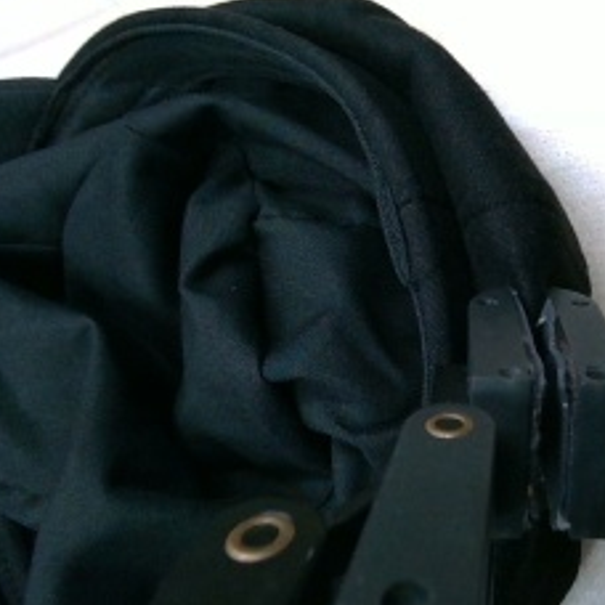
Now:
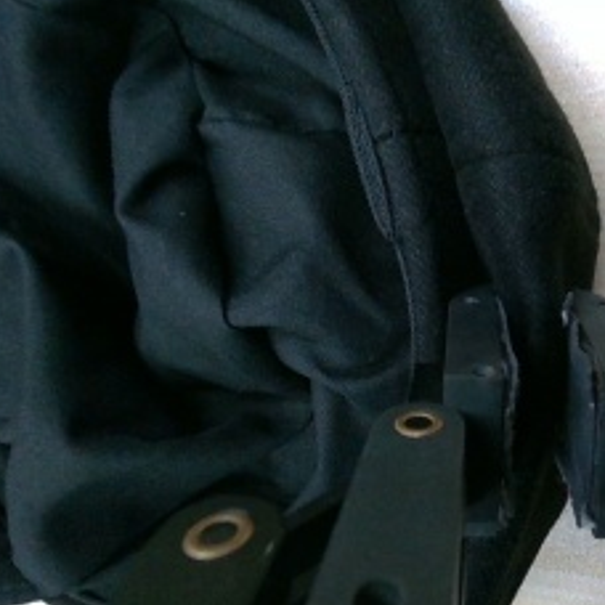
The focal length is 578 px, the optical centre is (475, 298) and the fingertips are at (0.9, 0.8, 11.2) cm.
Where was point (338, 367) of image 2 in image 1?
[357, 423]
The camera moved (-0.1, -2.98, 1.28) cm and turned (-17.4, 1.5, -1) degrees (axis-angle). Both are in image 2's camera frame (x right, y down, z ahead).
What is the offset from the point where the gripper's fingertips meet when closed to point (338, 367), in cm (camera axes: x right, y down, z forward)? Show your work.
In image 1: (357, 423)
Lens distortion: small
Corrected for the turn = (357, 423) rotated by (17.4, -1.5, 1) degrees = (343, 243)
Shift in y = 243 - 367 = -124 px
Pixels from centre = 243 - 298 = -55 px
Depth = (focal length * move down - pixels from centre * move ahead) / shift = (578 * (-2.98) - (-55) * 1.28) / (-124) = (-1722.44 - (-70.4)) / (-124) = -1652.04 / (-124) = 13.3 cm
Right of the camera = (x - centre x) * depth / focal length = (338 - 475) * 13.3 / 578 = -3.2 cm
Down from the camera = (y - centre y) * depth / focal length = (367 - 298) * 13.3 / 578 = 1.6 cm
Offset = (right, down, depth) - fingertips = (-3.2, 1.6, 13.3) - (0.9, 0.8, 11.2) = (-4.1, 0.8, 2.1) cm
Would closing now pinch that exact spot? no
